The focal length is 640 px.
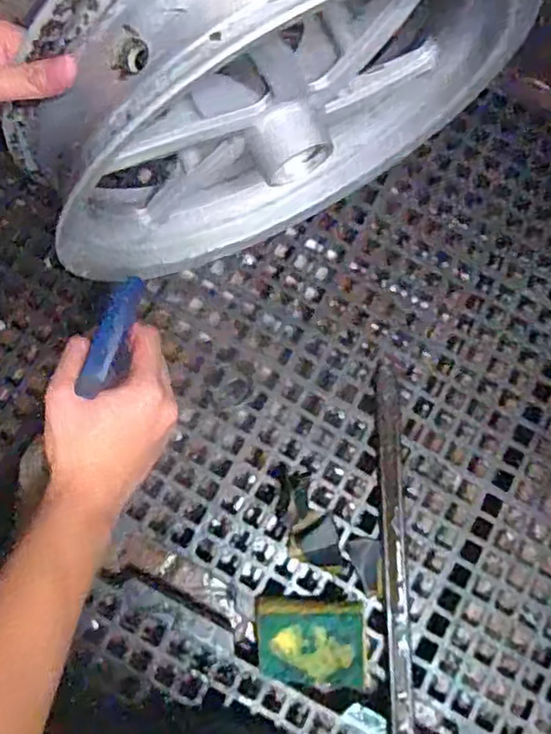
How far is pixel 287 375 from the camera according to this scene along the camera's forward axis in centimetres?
66.7

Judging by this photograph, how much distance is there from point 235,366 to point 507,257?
31.6 cm

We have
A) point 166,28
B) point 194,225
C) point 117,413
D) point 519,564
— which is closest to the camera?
point 166,28

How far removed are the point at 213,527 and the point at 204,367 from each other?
0.158 metres

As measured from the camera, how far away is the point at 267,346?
671mm

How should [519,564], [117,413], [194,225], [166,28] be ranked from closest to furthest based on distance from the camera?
1. [166,28]
2. [117,413]
3. [194,225]
4. [519,564]

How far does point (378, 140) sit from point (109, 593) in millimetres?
508

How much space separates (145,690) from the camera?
0.620 metres

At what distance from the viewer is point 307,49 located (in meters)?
0.443

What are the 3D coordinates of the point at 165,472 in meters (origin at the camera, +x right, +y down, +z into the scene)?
(-0.110, 0.103, 0.645)

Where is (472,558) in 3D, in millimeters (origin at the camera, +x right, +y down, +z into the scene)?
(190, 182, 668)

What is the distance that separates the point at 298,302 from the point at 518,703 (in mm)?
430

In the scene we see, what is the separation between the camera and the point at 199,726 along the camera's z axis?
0.609 metres

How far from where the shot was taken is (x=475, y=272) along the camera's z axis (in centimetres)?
70.0

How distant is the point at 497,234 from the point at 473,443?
8.85 inches

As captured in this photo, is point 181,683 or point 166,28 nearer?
point 166,28

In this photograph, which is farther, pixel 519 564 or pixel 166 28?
pixel 519 564

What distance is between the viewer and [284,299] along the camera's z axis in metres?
0.679

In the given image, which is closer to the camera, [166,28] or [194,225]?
[166,28]

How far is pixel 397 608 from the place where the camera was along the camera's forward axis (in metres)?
0.649

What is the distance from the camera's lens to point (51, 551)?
383 mm

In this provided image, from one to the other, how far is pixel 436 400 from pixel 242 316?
0.217 m

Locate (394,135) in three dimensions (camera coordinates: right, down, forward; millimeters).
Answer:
(113, -223, 602)
